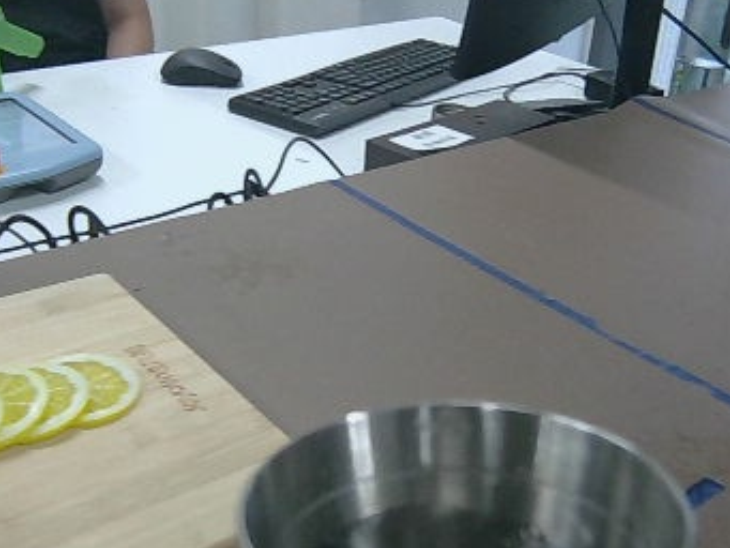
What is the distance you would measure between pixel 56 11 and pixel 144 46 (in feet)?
0.49

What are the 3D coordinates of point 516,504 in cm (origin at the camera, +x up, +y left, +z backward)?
(-3.2, -2.1, -13.9)

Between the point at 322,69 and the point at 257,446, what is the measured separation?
0.97 m

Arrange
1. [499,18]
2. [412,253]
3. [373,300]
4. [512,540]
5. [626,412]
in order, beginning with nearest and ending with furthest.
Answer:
[512,540] < [626,412] < [373,300] < [412,253] < [499,18]

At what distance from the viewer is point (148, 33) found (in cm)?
168.2

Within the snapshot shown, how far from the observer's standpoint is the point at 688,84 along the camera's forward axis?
131.4cm

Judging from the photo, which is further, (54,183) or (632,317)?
(54,183)

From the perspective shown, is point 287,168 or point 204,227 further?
point 287,168

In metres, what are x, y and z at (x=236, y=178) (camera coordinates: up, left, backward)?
(0.100, 0.134, -1.044)

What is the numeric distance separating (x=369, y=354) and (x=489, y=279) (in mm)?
130

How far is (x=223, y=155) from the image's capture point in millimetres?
1102

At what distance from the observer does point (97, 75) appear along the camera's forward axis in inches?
51.84

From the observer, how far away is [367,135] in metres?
1.20

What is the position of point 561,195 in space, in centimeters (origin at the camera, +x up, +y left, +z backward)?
(6.3, -15.9, -80.2)

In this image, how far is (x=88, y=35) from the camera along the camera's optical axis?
64.42 inches

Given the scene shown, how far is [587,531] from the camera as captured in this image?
0.13 m

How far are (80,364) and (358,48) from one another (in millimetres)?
1109

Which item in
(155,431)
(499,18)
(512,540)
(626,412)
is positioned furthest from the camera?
(499,18)

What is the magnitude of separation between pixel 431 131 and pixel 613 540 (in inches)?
36.12

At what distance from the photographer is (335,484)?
0.444 ft

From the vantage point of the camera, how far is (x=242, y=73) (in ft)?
4.46

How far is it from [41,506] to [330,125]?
826 millimetres

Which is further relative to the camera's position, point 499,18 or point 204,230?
point 499,18
